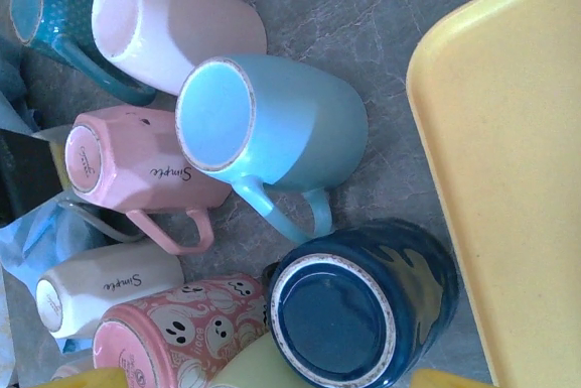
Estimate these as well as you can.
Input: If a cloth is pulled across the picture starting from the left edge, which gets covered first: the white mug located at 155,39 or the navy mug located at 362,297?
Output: The white mug
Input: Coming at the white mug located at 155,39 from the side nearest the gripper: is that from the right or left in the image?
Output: Right
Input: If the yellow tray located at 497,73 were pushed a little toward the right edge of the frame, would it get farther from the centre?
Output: Yes
